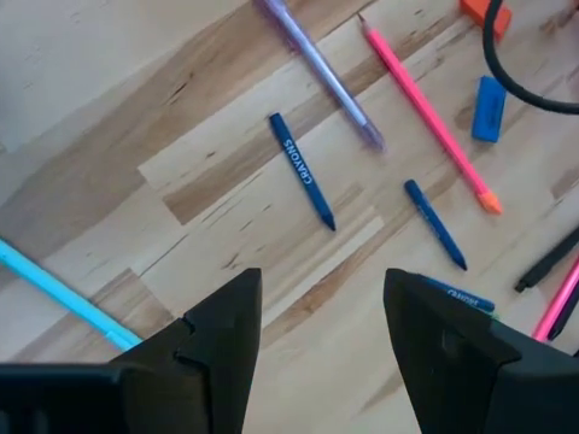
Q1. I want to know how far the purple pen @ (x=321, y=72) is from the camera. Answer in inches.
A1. 10.3 in

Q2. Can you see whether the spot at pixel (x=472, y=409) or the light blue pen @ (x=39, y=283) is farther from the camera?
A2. the light blue pen @ (x=39, y=283)

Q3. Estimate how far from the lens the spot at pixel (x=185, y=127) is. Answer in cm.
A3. 24.2 cm

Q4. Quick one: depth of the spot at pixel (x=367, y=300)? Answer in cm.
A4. 29.1 cm

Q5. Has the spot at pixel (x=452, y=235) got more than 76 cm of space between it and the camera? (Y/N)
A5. N

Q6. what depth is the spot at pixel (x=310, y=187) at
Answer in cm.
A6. 26.6 cm

